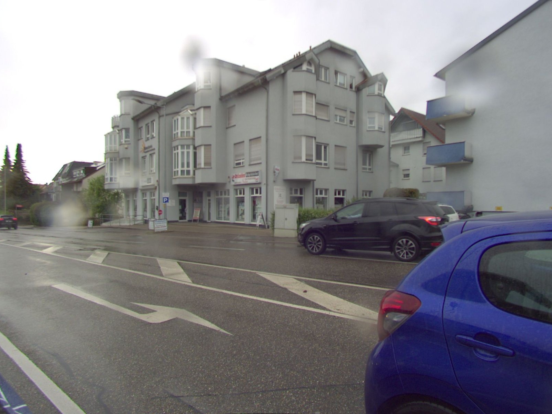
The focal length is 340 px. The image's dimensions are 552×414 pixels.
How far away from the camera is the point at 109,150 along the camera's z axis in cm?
3379

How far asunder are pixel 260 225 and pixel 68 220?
26315 millimetres

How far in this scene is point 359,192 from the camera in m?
27.8

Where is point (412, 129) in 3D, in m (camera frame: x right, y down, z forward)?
(15.87, -8.75, 40.69)

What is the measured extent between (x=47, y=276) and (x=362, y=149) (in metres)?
24.4

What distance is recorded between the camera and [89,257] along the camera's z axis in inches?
426

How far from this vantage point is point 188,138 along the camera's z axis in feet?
88.3

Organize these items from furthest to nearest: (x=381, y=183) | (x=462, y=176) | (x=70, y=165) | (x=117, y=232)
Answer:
(x=70, y=165)
(x=381, y=183)
(x=117, y=232)
(x=462, y=176)

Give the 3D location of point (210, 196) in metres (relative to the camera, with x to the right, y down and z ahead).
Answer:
(-5.57, -0.85, 29.12)

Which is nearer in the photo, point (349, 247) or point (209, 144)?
point (349, 247)

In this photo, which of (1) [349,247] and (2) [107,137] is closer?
(1) [349,247]

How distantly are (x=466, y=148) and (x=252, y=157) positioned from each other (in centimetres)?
1286

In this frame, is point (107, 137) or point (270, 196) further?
point (107, 137)

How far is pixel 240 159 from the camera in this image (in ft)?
81.0

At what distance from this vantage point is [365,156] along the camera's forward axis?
31990mm

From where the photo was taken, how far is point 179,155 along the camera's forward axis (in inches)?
1063

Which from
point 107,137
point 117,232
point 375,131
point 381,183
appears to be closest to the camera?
point 117,232

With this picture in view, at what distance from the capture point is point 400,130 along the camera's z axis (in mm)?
42059

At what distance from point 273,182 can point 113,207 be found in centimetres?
2627

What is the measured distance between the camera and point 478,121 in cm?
1963

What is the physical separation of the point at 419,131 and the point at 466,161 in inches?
785

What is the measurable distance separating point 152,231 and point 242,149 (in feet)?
27.9

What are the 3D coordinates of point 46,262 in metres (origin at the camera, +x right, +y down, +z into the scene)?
(-6.77, 1.59, 9.93)
